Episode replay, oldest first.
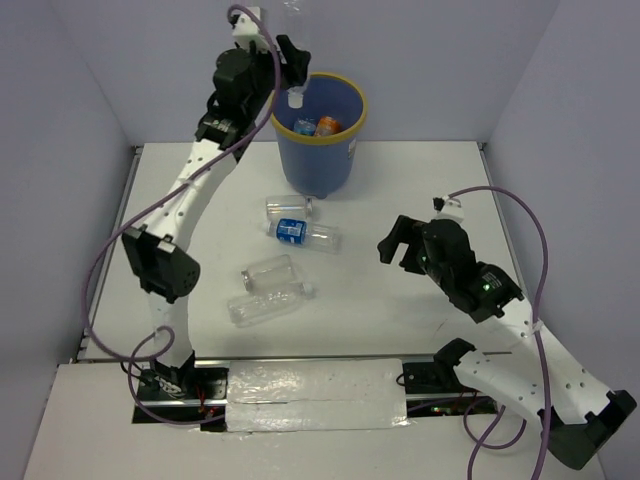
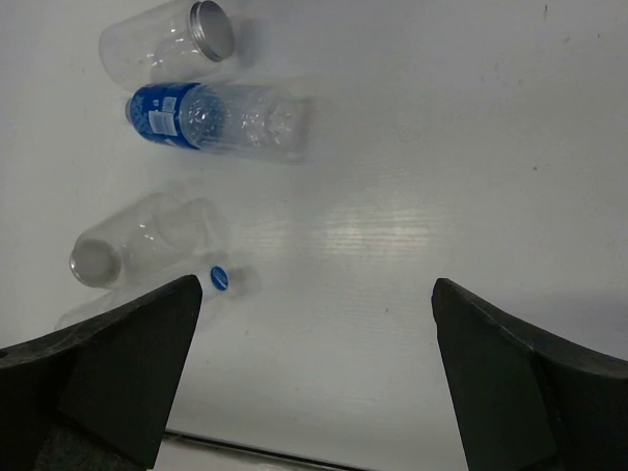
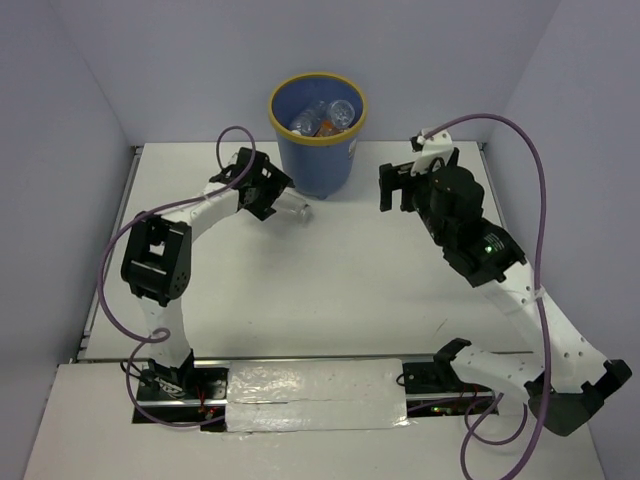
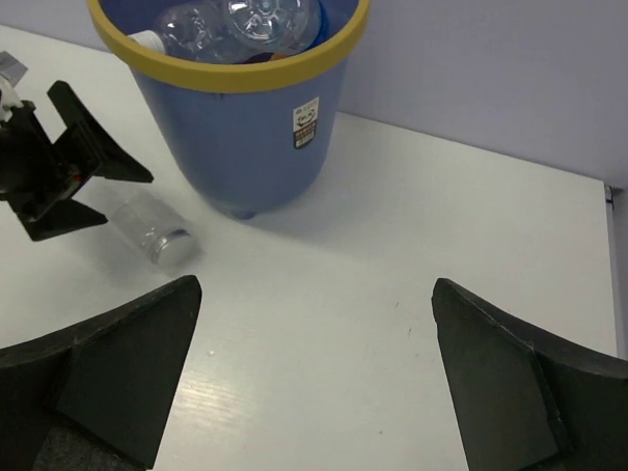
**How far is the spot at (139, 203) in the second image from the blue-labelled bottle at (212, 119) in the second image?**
Approximately 15.4 cm

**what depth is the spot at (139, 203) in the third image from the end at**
Approximately 47.8 cm

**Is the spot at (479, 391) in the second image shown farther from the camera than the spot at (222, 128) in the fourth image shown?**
No

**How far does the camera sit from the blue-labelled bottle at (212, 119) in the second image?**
Approximately 39.3 cm

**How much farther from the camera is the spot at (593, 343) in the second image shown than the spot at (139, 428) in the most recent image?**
17.2 cm

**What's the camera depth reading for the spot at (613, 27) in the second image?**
Approximately 28.1 cm

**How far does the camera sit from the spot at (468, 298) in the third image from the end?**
Approximately 11.8 cm

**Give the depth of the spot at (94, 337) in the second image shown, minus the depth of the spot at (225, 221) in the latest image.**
-46.1 cm

